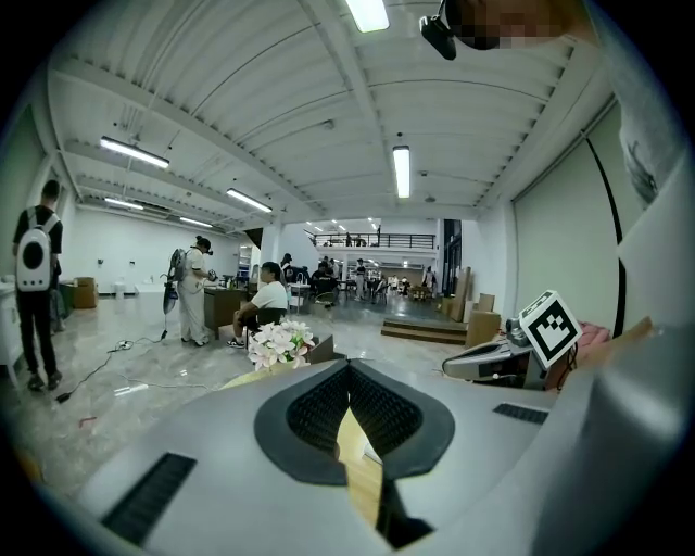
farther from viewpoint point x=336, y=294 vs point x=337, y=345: Point x=336, y=294
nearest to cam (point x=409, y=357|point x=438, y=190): Point x=409, y=357
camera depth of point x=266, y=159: 7.0ft
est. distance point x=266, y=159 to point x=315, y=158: 2.7ft
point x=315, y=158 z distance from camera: 7.2ft
